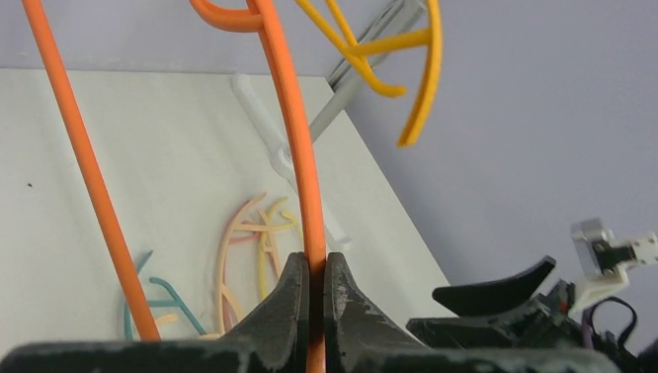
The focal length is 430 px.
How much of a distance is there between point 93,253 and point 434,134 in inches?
25.82

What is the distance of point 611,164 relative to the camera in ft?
2.249

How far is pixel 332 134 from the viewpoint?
0.885 m

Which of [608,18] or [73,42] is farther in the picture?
[608,18]

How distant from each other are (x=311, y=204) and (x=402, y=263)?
697 millimetres

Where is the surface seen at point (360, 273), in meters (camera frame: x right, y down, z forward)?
(0.052, 0.148, 0.717)

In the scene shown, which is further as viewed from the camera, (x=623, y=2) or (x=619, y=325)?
(x=619, y=325)

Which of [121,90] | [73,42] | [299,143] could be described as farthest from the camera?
[121,90]

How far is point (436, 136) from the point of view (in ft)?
2.889

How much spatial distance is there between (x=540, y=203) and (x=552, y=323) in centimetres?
50.7

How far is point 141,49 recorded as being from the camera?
644mm

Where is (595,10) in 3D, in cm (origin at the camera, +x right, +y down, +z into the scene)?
(41.3, -27.2, 67.2)

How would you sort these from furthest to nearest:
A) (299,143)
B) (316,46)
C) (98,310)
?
(316,46) → (98,310) → (299,143)

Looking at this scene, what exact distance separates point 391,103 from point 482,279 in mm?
416

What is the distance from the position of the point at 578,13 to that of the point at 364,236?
1.644 ft

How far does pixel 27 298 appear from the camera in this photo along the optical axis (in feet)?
1.392

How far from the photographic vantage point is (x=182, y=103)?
0.691m

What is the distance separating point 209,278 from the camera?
553 millimetres

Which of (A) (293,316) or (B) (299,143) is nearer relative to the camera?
(A) (293,316)

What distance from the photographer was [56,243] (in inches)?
18.45

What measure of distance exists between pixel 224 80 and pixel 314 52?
0.716 feet

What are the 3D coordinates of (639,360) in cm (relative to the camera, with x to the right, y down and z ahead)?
(23.2, 13.0, 31.1)

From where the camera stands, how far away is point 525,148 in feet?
2.523
